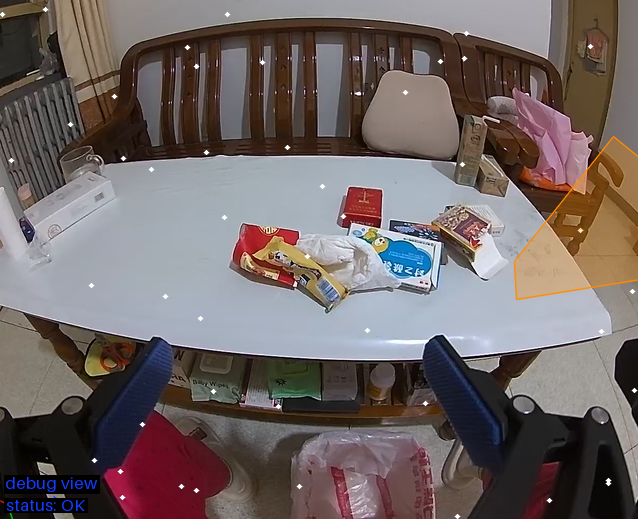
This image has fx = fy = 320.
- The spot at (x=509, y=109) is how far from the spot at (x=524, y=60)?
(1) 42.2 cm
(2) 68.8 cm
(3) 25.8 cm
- 1
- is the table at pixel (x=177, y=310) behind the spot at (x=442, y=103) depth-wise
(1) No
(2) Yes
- 1
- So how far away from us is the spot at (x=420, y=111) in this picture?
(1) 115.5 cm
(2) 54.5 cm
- 1
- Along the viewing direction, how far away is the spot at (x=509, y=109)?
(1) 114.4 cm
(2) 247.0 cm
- 1
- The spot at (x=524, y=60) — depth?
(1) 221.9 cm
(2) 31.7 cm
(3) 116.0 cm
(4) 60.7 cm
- 3
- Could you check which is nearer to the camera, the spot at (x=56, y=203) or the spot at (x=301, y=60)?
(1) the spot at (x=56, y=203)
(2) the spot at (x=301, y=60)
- 1
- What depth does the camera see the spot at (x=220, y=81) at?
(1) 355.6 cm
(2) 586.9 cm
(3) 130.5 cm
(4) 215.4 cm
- 3
